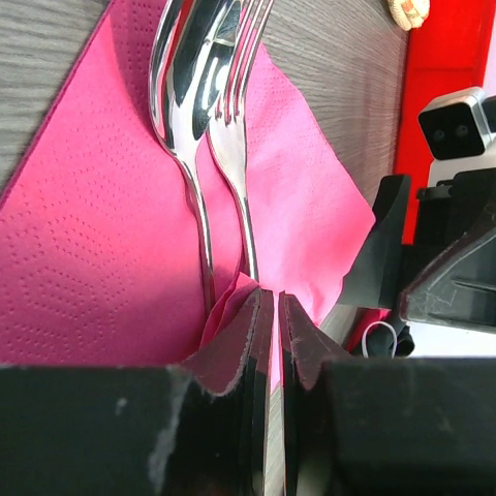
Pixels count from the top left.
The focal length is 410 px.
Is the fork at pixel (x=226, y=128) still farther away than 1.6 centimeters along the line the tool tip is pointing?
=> yes
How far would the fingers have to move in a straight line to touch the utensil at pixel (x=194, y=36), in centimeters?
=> ~8.9 centimeters
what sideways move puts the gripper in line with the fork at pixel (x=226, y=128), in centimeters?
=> left: 1.4 centimeters
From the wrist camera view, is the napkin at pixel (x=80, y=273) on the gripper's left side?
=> yes
